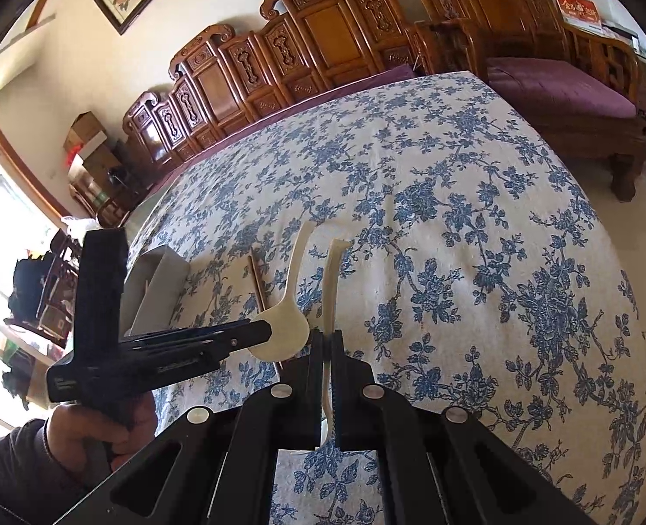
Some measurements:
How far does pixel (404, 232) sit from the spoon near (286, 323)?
Around 13.7cm
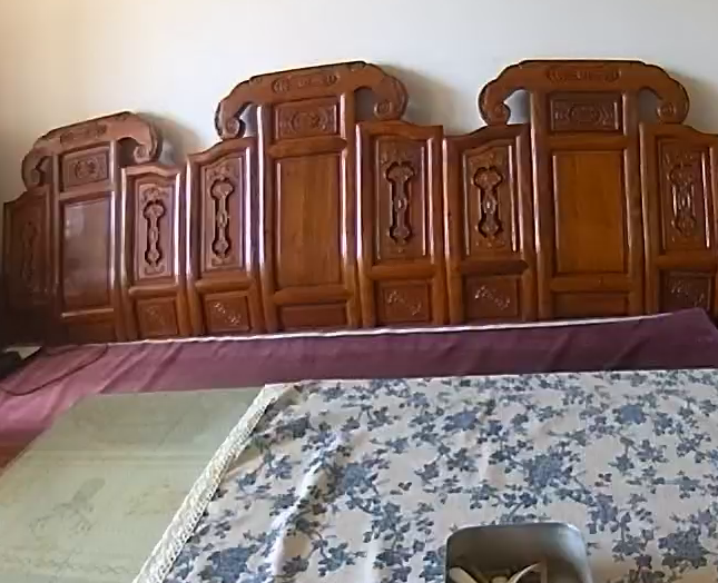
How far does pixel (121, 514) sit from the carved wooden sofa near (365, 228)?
Around 108.7cm
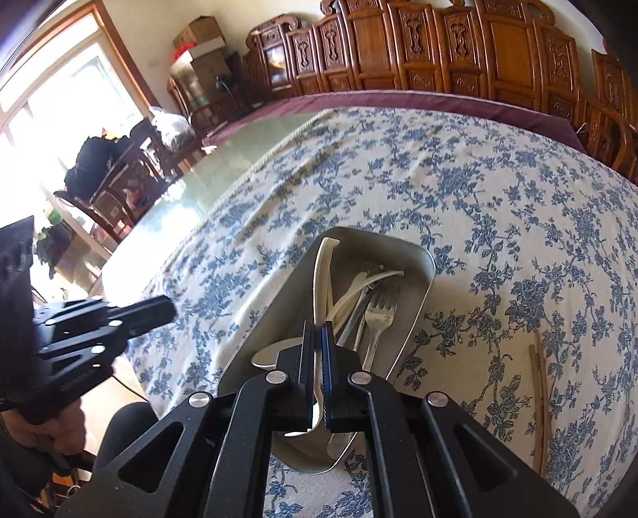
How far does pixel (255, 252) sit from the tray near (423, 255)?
Around 22.9cm
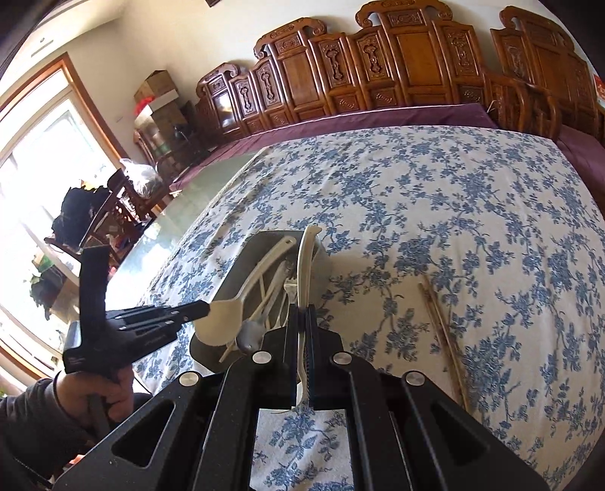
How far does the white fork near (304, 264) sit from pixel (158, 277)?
Around 51.6cm
